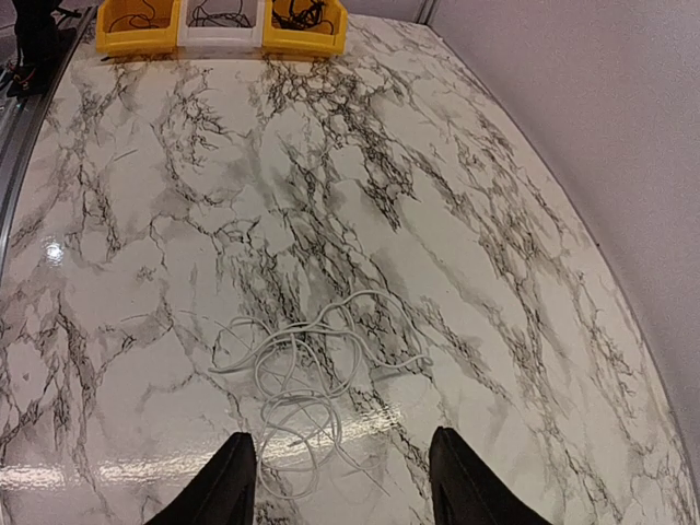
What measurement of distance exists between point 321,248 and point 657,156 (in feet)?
1.494

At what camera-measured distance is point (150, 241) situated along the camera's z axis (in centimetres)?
29.9

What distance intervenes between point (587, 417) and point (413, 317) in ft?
0.727

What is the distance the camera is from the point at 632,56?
0.359m

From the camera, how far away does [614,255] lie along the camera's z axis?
452 millimetres

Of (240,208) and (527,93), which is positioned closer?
(240,208)

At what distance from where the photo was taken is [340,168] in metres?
0.399

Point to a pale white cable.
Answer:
(307, 373)

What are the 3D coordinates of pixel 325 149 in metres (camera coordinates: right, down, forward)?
(-0.017, -0.124, 0.410)

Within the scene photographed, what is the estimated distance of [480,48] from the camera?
2.086 feet

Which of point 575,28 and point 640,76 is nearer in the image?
point 640,76

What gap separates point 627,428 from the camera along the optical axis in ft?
1.020

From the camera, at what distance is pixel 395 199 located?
394 mm

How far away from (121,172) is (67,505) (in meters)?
0.303

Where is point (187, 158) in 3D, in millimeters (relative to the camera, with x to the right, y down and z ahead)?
(-158, -105, 358)

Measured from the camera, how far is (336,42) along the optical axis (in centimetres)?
48.8

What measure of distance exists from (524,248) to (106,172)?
46.6cm

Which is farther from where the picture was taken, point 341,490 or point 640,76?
point 640,76
